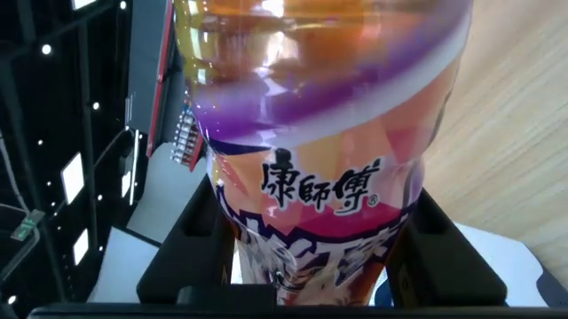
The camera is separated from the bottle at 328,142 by 6.2 cm.
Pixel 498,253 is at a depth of 17.5 cm.
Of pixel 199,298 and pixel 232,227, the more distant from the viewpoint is pixel 232,227.
